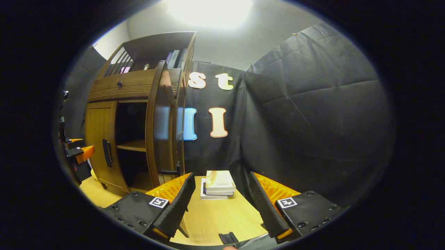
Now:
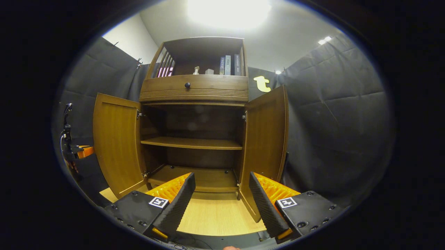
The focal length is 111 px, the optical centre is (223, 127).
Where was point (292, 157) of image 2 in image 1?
[256, 162]
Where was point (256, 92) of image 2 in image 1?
[216, 90]
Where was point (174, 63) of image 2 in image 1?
[132, 62]
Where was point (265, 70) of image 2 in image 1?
[230, 67]
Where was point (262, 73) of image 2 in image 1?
[226, 70]
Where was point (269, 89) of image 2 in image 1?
[231, 86]
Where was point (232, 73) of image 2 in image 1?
[175, 67]
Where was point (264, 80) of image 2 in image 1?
[227, 77]
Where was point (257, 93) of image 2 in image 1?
[216, 91]
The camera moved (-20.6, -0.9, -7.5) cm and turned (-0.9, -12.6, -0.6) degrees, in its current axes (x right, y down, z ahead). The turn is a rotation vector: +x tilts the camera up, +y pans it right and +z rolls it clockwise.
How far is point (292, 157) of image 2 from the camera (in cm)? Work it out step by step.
Match in image 1: (256, 162)
Lens distortion: too large to triangulate
Depth by eye ≈ 90.6 cm
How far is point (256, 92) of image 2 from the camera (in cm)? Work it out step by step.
Match in image 1: (216, 90)
Lens distortion: too large to triangulate
Depth by eye ≈ 118.6 cm
